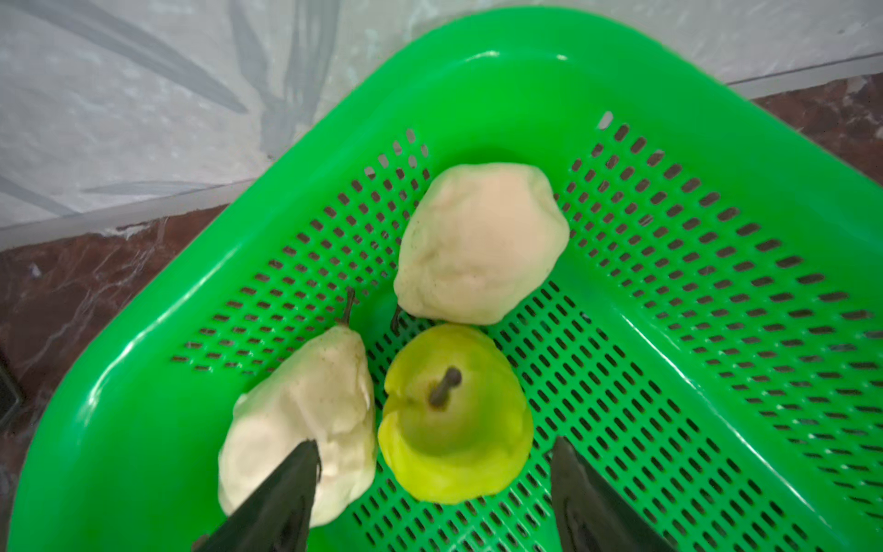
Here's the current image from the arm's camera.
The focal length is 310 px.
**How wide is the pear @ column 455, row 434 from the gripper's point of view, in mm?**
about 66 mm

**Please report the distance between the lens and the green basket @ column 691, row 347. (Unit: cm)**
about 15.4 cm

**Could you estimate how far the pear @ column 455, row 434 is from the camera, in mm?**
about 126 mm

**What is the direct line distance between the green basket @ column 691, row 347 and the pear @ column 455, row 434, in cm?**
about 12.5 cm

